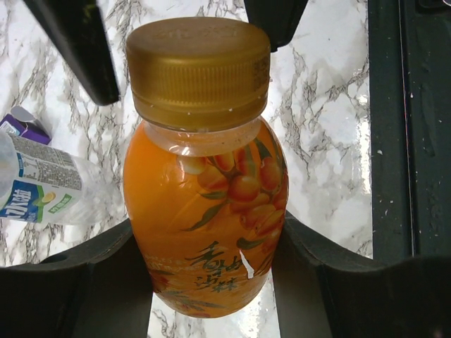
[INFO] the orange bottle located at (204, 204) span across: 5.4 cm
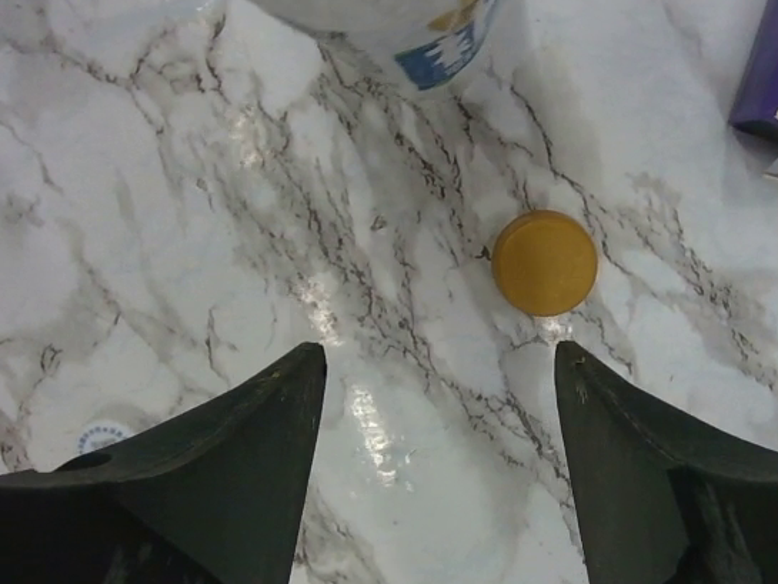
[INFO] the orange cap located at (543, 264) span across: 3.9 cm
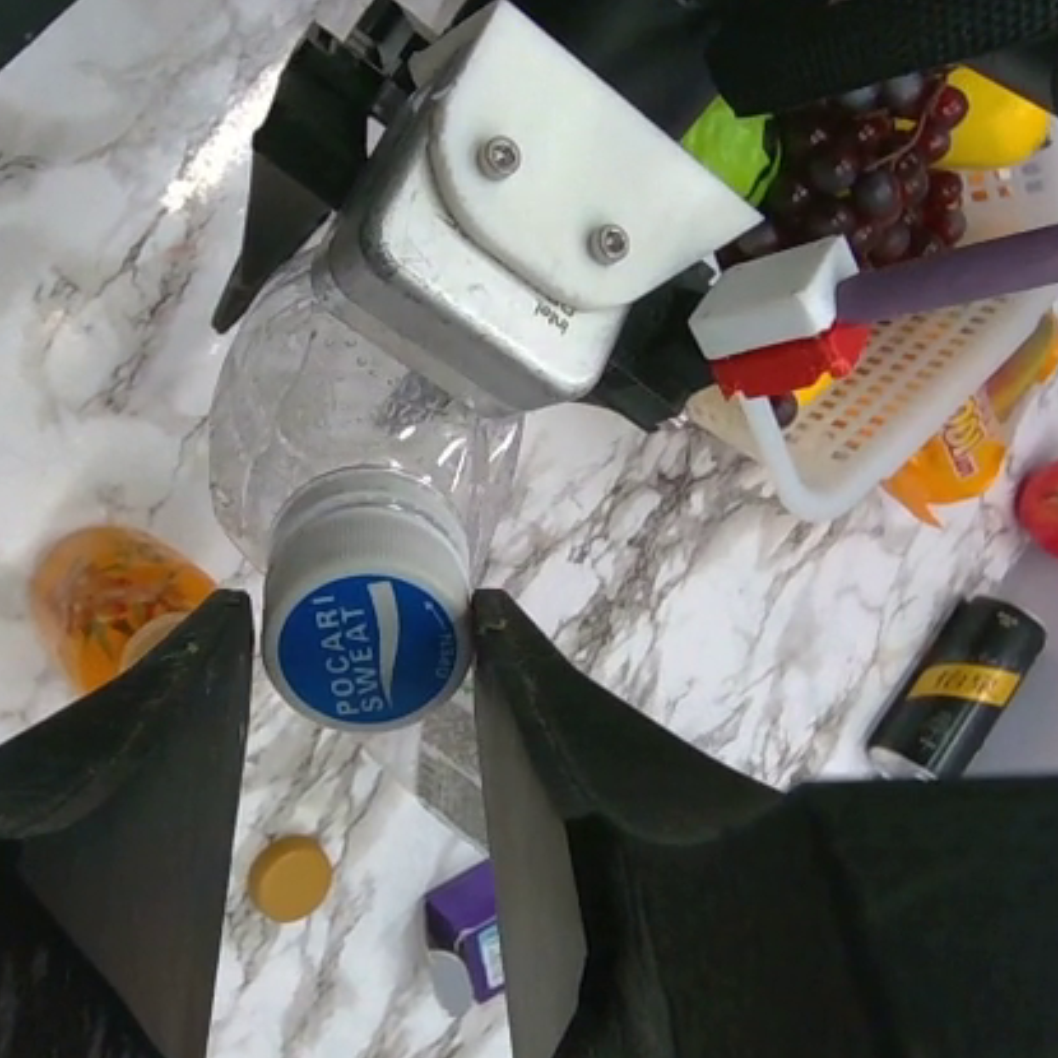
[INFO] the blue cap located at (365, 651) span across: 2.8 cm
